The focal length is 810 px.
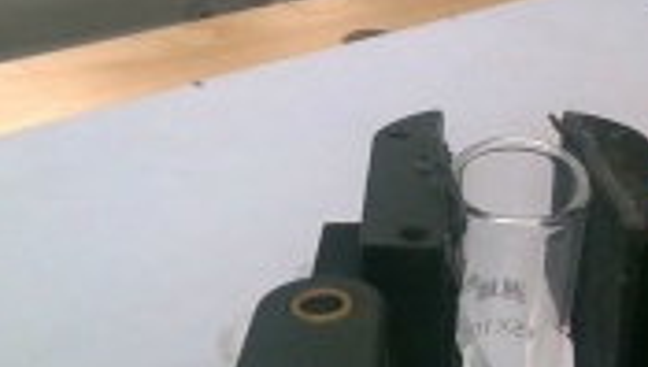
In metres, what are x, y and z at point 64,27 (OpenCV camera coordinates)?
(-0.562, -0.343, 1.843)

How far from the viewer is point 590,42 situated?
553mm

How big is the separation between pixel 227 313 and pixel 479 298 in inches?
9.94

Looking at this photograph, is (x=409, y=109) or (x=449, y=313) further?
(x=409, y=109)

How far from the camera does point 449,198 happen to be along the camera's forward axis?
0.288ft

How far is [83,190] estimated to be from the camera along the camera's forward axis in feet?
1.261

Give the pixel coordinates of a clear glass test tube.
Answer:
(512, 283)

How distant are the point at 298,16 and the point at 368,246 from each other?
52.1 cm

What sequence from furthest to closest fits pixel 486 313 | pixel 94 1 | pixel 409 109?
pixel 94 1 > pixel 409 109 > pixel 486 313

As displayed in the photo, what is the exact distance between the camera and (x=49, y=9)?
6.240 ft

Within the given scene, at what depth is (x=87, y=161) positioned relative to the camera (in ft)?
1.323

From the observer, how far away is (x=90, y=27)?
1.854m

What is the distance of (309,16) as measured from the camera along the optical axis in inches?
23.10

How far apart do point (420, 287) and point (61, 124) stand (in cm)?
37.5

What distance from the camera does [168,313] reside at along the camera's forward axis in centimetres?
32.9

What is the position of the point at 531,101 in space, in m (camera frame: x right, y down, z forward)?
(0.128, -0.050, 0.482)

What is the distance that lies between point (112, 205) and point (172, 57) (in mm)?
174

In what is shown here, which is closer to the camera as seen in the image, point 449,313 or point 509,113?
point 449,313
